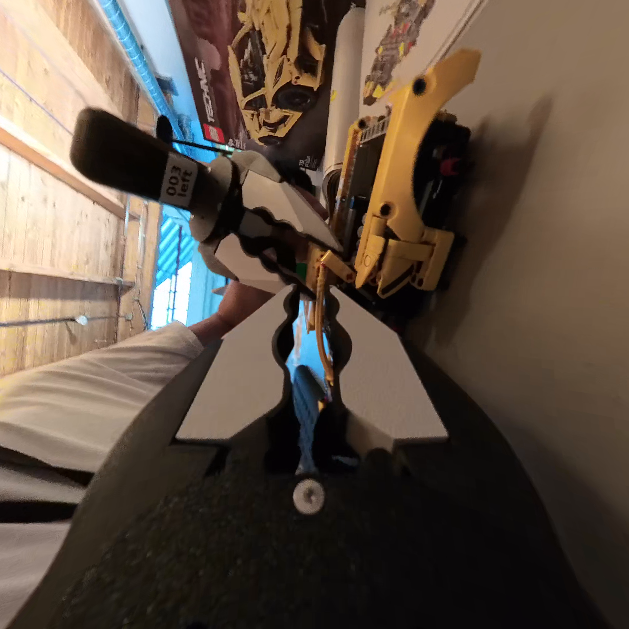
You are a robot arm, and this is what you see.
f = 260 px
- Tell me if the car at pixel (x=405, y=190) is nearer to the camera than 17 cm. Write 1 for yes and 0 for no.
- 1
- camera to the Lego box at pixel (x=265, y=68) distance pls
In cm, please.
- 42.0 cm or so.
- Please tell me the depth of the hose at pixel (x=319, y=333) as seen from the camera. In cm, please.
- It's about 16.7 cm away.
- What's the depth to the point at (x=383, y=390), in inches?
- Estimated at 3.0 in.
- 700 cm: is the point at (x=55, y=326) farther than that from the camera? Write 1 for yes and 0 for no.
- 0
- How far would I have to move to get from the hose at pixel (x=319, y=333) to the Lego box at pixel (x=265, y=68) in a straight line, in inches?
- It comes to 19.0 in.
